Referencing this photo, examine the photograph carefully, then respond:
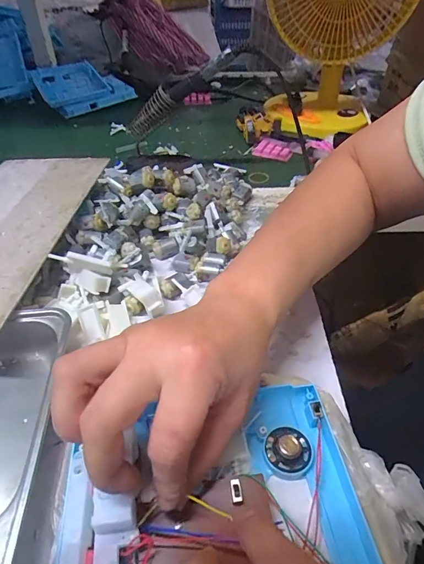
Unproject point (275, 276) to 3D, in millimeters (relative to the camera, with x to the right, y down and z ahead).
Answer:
(42, -4, 252)

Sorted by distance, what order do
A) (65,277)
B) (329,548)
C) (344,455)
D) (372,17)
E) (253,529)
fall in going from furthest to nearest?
(372,17), (65,277), (344,455), (329,548), (253,529)

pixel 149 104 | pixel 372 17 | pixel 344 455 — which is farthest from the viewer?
pixel 372 17

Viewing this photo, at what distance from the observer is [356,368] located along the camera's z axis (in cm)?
73.7

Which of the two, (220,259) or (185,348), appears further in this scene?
(220,259)

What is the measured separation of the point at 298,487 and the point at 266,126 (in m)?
0.570

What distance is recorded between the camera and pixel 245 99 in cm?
78.8

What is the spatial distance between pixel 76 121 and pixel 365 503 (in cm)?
77.0

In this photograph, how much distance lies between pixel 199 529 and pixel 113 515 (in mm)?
50

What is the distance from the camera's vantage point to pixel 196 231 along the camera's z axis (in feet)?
1.351

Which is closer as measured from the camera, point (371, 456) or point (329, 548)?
point (329, 548)

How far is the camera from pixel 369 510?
21.2 cm

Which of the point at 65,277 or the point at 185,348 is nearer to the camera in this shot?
the point at 185,348

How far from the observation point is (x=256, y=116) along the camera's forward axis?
0.656m

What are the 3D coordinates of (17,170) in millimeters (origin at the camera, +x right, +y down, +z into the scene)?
(-246, -142, 476)

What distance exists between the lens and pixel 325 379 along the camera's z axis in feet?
1.026

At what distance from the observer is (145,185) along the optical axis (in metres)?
0.444

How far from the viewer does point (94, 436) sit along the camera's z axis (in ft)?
0.541

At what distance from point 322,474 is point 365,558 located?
43mm

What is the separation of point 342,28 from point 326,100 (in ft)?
0.477

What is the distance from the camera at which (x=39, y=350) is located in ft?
1.074

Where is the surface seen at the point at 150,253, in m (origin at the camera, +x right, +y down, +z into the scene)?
(-0.072, -0.033, 0.437)

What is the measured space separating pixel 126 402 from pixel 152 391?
1.4 centimetres
